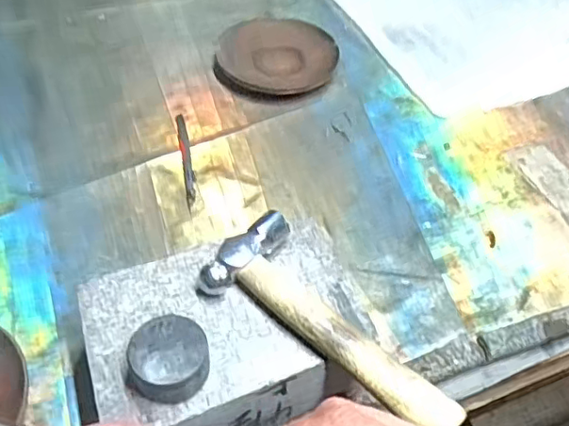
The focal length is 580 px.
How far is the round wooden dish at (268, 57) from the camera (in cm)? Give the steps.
Edge pixels: (214, 55), (339, 59)
Real span parallel to the image plane ≈ 11.7 cm
Span in the image = √((339 - 214)² + (59 - 55)²) = 125 px
Depth = focal length × real span / span in the image = 580 × 11.7 / 125 = 54.3 cm
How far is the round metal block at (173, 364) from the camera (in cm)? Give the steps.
Edge pixels: (167, 314), (167, 404)
Real span parallel to the image plane ≈ 4.4 cm
Span in the image = 404 - 314 = 90 px
Depth = focal length × real span / span in the image = 580 × 4.4 / 90 = 28.4 cm
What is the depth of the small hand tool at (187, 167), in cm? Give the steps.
Edge pixels: (179, 113), (192, 206)
Real span parallel to the image plane ≈ 7.5 cm
Span in the image = √((192 - 179)² + (206 - 113)²) = 94 px
Depth = focal length × real span / span in the image = 580 × 7.5 / 94 = 46.3 cm
